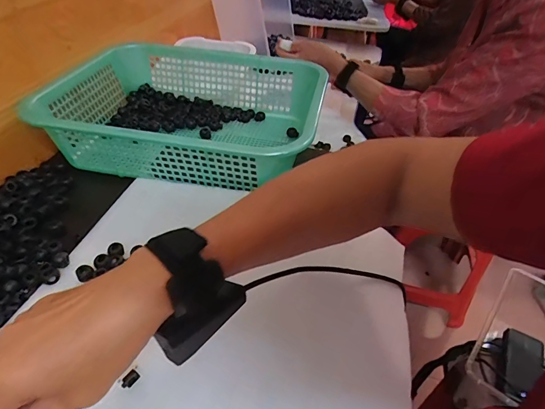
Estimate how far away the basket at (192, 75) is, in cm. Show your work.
Opposite edges: (22, 100), (316, 135)
Physical size ≈ 46.1 cm
Size in the image = √((316 − 22)² + (135 − 100)²) = 296 px
Focal length ≈ 370 px
Depth = focal length × physical size / size in the image = 370 × 46.1 / 296 = 57.6 cm
